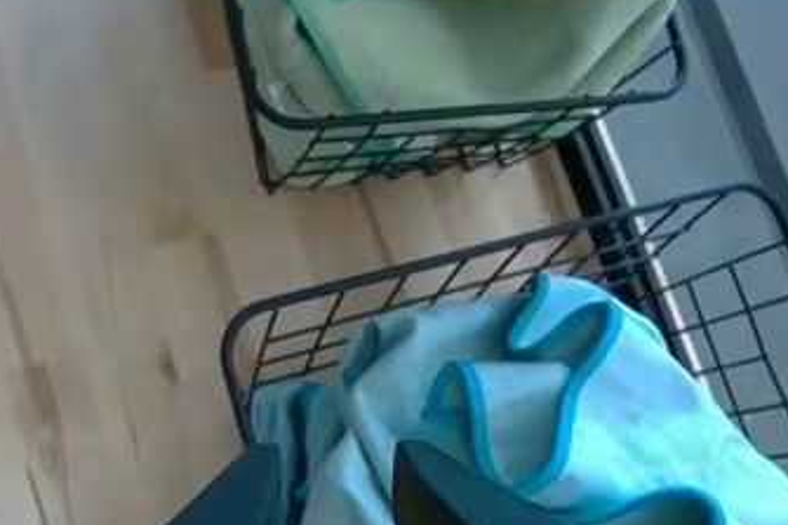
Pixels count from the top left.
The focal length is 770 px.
<question>How far forward of the tool tip is the cloth at column 535, row 380, along the tool axis? In centimeters, please. Round it.</question>
<answer>About 20 centimeters along the axis.</answer>
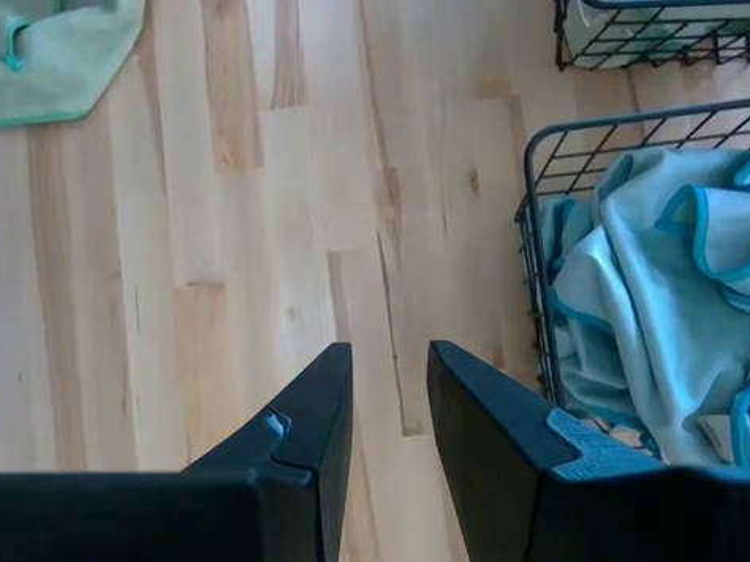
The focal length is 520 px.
<question>How far forward of the tool tip is the cloth at column 666, row 323, along the tool axis? In centimeters, please. Round it.</question>
<answer>About 17 centimeters along the axis.</answer>
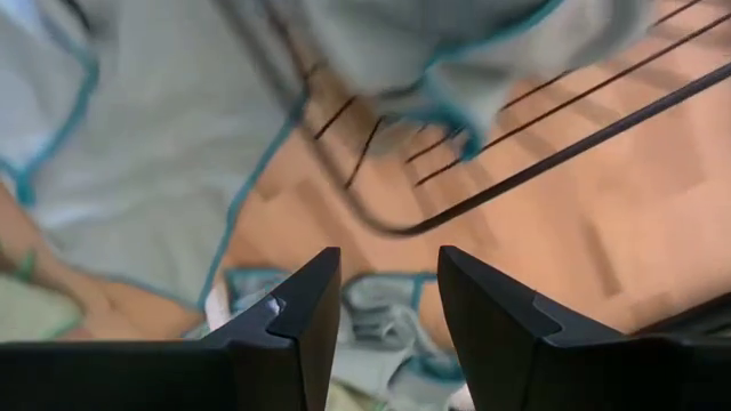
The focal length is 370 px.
<question>How far forward of the tool tip is the cloth at column 145, row 119, along the tool axis? In centimeters, please. Round it.</question>
<answer>About 18 centimeters along the axis.</answer>
